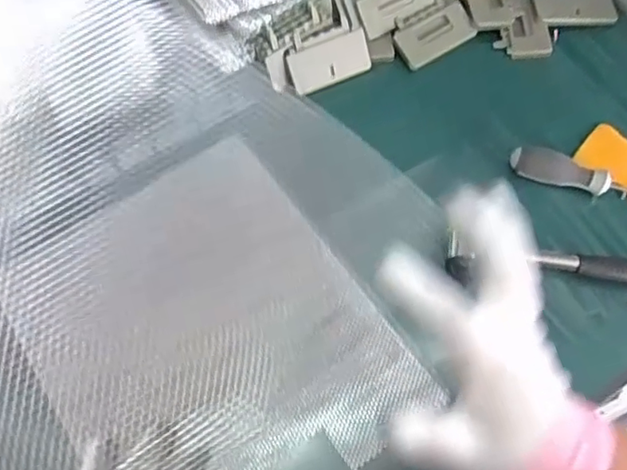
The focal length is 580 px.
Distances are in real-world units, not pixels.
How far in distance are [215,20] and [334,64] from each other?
0.125 metres

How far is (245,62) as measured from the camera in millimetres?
621

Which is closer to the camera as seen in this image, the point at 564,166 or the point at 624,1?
the point at 564,166

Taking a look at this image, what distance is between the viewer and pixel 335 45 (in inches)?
24.00

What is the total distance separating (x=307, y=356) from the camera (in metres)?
0.469

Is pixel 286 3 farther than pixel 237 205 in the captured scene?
Yes

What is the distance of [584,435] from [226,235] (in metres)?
0.291

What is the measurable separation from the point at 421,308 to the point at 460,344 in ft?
0.092

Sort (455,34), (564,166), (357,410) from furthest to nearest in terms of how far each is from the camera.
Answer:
(455,34), (564,166), (357,410)

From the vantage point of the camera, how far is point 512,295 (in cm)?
32.6

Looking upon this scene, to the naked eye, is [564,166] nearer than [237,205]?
No

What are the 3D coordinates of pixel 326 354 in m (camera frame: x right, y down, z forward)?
(0.010, 0.099, 0.471)

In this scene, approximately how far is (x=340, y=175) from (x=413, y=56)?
0.501 feet

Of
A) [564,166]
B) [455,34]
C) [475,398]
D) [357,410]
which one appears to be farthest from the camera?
[455,34]

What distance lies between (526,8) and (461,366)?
0.489m

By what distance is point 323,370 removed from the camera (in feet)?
1.538

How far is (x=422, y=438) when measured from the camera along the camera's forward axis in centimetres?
27.9

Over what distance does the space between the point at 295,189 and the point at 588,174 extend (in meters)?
0.272

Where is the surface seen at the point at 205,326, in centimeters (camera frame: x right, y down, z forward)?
(-8.7, 7.4, 45.9)

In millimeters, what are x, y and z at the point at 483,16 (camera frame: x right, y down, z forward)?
(180, -230, 655)

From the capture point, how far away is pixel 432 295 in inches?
11.79

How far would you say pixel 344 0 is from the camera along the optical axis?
2.063ft

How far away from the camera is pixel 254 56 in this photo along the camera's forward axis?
0.621 meters
